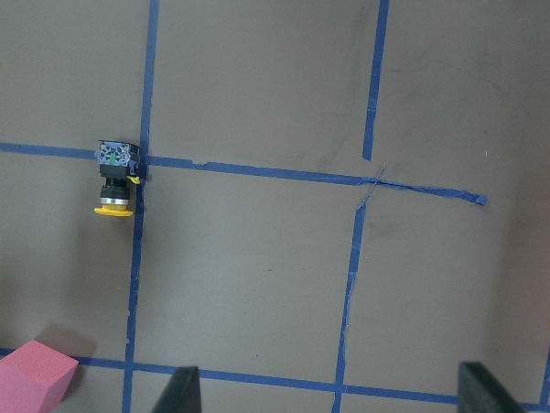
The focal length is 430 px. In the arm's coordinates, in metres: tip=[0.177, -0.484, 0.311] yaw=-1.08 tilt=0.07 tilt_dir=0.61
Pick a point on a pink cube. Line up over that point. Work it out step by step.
Pink cube: at (35, 373)
Where the gripper would land: (310, 262)
Error right in the picture: about -0.290 m
Error up in the picture: about -0.105 m
Picture right, in the arm's axes = (cos(yaw), sin(yaw)) = (cos(-1.08), sin(-1.08)) = (0.471, -0.882)
Picture up, in the arm's axes = (-sin(yaw), cos(yaw)) = (0.882, 0.471)
Move = error right * picture right + error up * picture up = -0.290 * (0.471, -0.882) + (-0.105) * (0.882, 0.471) = (-0.229, 0.206) m
Goal = tip + move = (0.177, -0.484) + (-0.229, 0.206) = (-0.052, -0.278) m
Length of the move = sqrt((-0.229)^2 + 0.206^2) = 0.308 m
Lined up before moving (within 0.02 m)? 0.308 >= 0.02, so no
